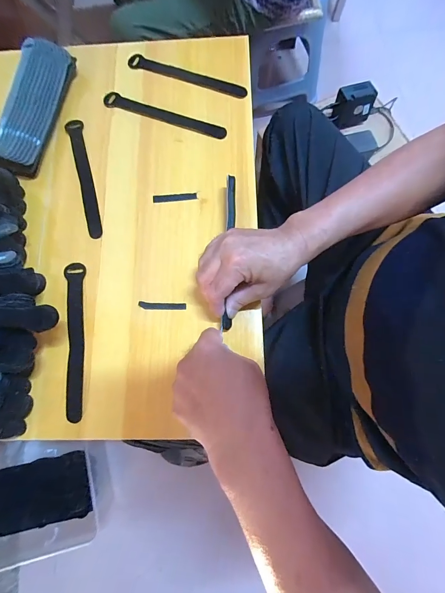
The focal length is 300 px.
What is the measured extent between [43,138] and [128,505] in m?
0.840

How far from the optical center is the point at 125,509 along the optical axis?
0.757 metres

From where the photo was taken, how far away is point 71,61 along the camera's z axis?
447 mm

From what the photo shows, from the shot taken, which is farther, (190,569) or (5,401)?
(190,569)

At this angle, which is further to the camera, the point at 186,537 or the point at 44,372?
the point at 186,537

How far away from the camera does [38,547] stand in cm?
73.3

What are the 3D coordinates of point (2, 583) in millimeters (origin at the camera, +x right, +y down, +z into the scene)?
(-545, 712, 732)

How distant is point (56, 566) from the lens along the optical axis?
0.691m

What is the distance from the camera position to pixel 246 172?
42.6 centimetres

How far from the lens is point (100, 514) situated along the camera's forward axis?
0.723m

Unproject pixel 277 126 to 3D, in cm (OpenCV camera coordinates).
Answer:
(10.5, -32.7, 56.8)

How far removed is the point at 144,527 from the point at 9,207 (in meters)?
0.802

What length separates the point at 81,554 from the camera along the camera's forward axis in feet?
2.296

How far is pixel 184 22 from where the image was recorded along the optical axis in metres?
0.628

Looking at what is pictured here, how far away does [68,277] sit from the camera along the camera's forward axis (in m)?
0.389

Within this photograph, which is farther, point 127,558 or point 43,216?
point 127,558

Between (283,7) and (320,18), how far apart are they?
6.28 inches

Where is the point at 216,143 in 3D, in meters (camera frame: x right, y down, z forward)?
(-0.008, -0.224, 0.432)

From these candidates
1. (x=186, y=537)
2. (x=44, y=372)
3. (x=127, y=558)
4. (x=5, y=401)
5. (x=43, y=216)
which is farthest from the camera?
(x=186, y=537)

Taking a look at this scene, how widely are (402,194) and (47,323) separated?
1.348 ft

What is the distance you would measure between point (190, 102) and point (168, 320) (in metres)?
0.340

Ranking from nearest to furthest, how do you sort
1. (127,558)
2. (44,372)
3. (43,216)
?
(44,372), (43,216), (127,558)

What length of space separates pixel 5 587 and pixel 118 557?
301 mm
